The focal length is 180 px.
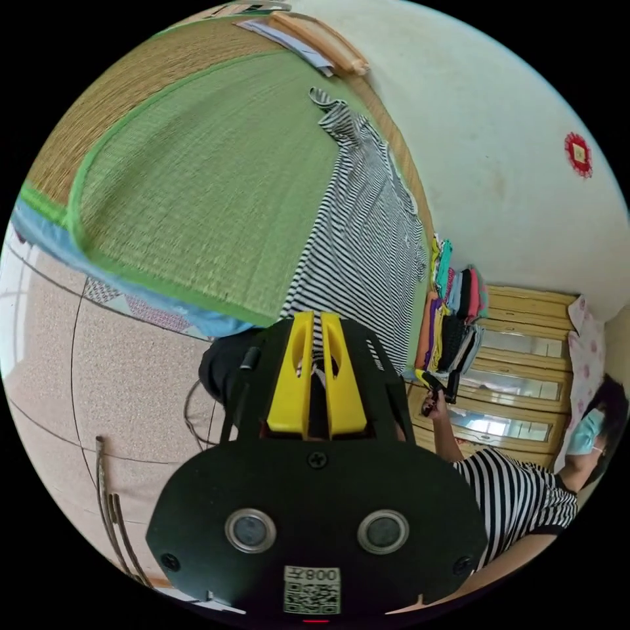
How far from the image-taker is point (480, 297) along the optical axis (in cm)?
105.6

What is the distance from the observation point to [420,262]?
2.319ft

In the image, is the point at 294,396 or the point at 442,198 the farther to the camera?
the point at 442,198

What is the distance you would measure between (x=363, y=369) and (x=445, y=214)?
1303 millimetres

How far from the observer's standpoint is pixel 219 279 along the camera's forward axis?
161 millimetres

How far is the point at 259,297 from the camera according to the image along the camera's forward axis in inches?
7.74

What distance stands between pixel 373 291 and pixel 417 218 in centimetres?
51.7

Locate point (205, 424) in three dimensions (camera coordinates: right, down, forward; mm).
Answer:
(-477, 437, 620)

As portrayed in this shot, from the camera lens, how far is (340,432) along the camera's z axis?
6.1cm

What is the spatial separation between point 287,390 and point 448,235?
58.28 inches

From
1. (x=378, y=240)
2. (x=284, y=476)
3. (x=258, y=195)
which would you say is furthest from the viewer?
(x=378, y=240)

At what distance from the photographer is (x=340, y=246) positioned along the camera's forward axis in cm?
29.5

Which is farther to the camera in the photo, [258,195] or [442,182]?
[442,182]

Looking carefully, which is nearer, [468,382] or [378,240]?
[378,240]

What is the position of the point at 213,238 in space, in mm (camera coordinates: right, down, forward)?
(-101, -79, 150)

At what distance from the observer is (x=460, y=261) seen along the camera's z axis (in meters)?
1.219

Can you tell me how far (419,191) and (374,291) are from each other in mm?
767

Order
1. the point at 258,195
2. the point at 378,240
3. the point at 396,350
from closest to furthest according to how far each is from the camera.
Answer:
the point at 258,195 → the point at 378,240 → the point at 396,350

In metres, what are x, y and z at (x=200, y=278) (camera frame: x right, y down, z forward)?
(-0.108, -0.039, 0.147)

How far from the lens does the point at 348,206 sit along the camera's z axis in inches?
11.65

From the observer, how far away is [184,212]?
124mm

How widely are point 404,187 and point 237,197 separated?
0.644m

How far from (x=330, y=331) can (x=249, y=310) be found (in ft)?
0.376
